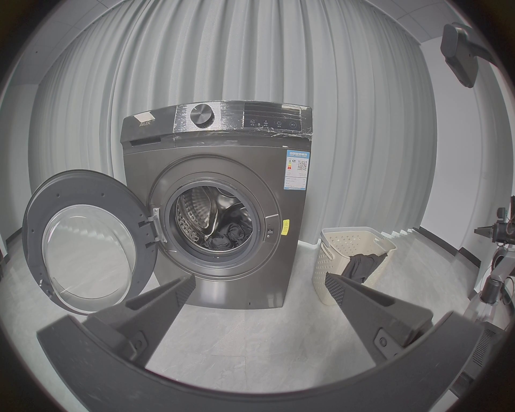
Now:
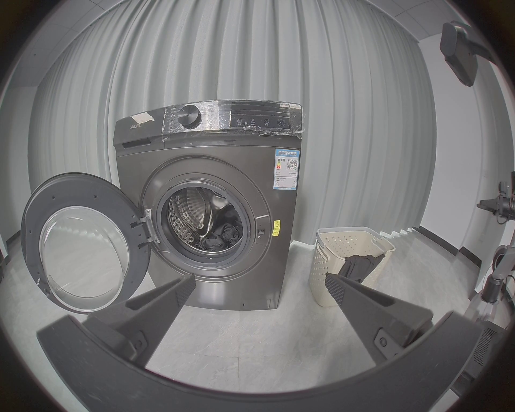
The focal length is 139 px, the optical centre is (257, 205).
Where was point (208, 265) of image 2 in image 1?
[215, 264]
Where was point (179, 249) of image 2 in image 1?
[186, 248]
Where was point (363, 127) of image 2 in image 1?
[366, 129]
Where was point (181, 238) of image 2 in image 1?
[188, 237]
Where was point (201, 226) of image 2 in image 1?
[206, 225]
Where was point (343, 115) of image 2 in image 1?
[346, 117]
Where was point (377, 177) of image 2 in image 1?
[379, 178]
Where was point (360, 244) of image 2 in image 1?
[362, 244]
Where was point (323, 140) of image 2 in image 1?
[326, 141]
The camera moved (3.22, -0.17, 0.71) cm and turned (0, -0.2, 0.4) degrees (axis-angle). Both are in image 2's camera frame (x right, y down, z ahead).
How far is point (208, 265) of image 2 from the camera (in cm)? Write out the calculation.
In image 1: (215, 264)
Lens distortion: small
Without the rotation = (215, 264) rotated by (0, 0.2, -0.4) degrees = (216, 264)
Disparity in x = 216 − 208 = 8 px, too small to triangulate
Depth by eye ≈ 48.1 cm
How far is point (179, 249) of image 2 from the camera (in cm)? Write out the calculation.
In image 1: (186, 248)
Lens distortion: too large to triangulate
Depth by eye ≈ 47.7 cm
